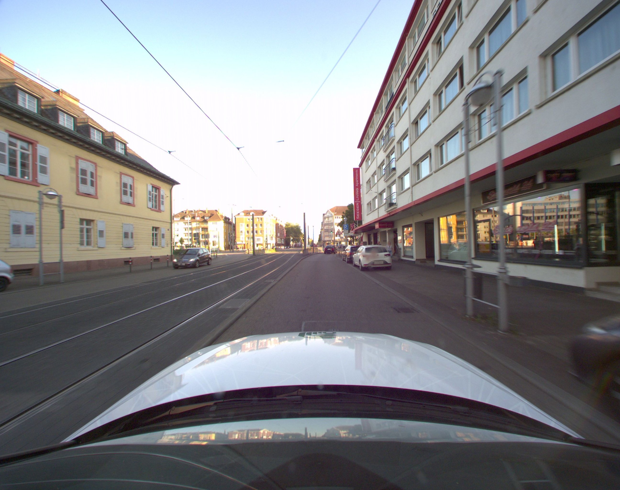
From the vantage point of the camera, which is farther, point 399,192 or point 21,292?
point 399,192

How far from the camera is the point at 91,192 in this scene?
16848mm

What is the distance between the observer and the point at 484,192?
8.96 m

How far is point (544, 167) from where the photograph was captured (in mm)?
6328

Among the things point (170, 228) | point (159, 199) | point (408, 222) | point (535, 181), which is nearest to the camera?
point (535, 181)

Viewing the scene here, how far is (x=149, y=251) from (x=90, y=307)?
19.6 m

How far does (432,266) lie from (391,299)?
27.6 feet

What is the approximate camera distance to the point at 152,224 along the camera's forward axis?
2307cm

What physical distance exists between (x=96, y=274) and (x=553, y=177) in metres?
22.1

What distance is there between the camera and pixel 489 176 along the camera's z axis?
7.10m

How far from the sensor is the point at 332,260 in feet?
71.5

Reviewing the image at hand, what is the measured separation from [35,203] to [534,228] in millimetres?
23965

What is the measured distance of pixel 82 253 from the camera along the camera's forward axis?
16174mm

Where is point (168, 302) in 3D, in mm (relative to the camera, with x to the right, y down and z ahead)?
(-3901, 1567, 6229)

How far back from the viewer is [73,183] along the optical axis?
1575cm

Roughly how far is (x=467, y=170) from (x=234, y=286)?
25.4 feet

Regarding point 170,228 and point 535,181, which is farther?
point 170,228

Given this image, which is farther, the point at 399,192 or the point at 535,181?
the point at 399,192

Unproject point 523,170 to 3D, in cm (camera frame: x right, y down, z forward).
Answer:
(594, -205, 658)

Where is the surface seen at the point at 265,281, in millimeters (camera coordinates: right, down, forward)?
(-1978, 1514, 9379)

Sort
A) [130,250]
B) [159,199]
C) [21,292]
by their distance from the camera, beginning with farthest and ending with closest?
[159,199], [130,250], [21,292]

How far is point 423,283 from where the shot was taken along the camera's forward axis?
847 centimetres

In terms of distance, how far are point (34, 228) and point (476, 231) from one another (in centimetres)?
2334
